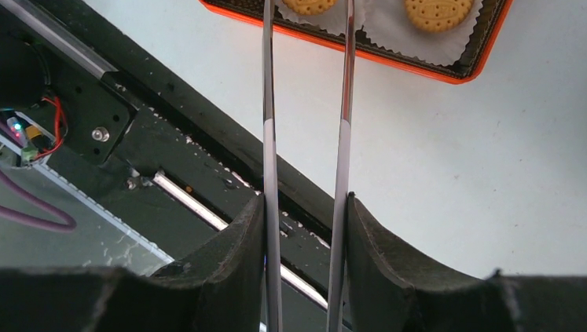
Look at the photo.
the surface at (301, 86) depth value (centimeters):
29
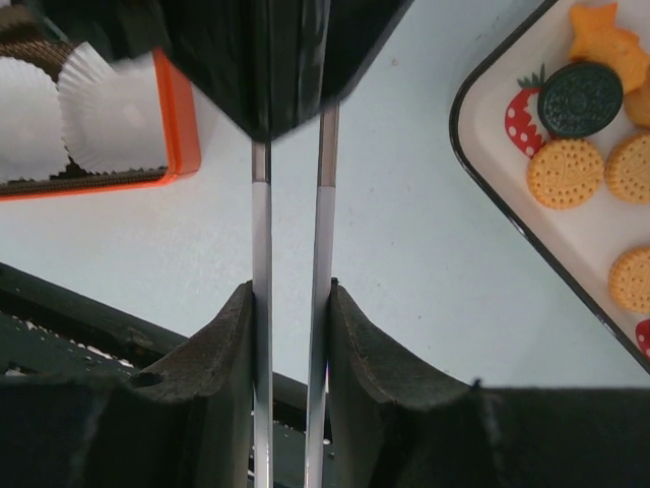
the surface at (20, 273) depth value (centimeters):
34
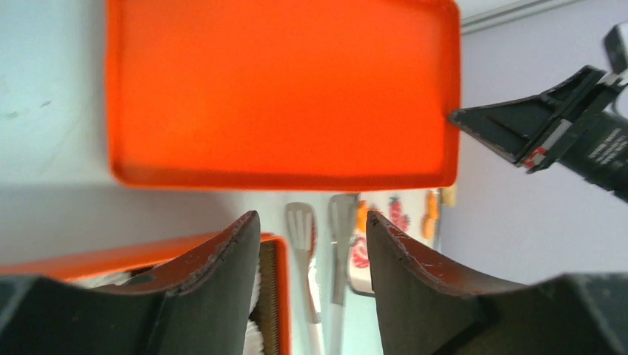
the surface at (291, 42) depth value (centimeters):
28
